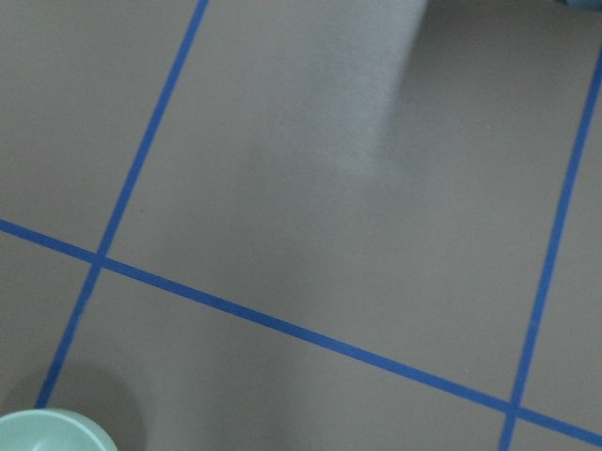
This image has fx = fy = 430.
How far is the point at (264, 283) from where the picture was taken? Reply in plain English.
About 409 mm.
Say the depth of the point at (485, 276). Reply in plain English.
The camera is 412 mm from the point at (485, 276).
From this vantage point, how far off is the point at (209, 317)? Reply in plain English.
Roughly 404 mm from the viewpoint.
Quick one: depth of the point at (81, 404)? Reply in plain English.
392 mm from the camera.
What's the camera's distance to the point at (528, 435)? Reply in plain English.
It's about 395 mm away.
